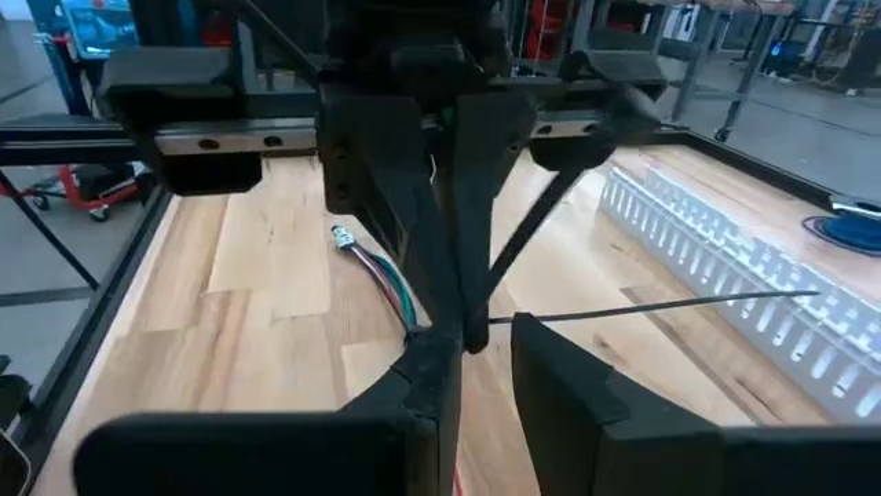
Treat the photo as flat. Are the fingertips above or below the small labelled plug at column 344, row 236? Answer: below
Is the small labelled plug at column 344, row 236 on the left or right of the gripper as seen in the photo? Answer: left
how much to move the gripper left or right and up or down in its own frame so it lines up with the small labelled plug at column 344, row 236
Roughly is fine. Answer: left by 10 cm, down by 7 cm
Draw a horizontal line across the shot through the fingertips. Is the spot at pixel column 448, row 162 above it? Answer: yes
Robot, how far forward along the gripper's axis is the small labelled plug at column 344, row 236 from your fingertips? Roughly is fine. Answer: 27 cm
